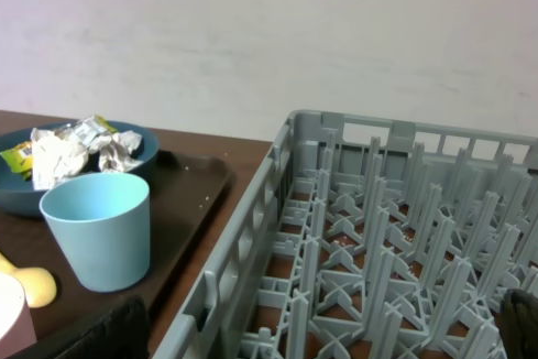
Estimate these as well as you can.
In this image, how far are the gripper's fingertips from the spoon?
roughly 12.5 inches
